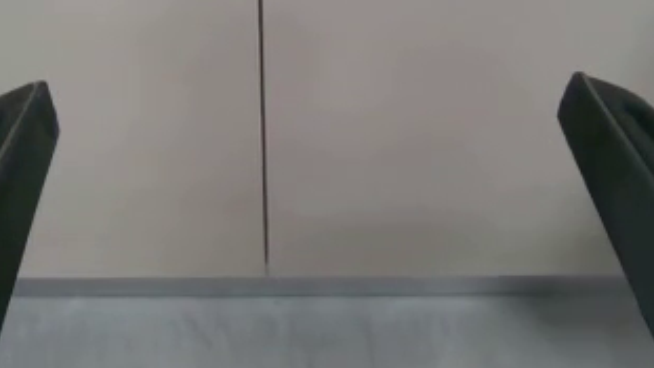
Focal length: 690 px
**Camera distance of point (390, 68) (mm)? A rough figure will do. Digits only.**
534

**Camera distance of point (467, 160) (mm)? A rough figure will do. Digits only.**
621

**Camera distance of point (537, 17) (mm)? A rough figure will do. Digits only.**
515

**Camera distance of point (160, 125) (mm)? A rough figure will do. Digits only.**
554

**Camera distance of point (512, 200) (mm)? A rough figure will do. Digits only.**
669

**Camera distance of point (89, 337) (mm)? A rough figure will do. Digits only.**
763

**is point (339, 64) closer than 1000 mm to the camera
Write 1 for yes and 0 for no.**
1

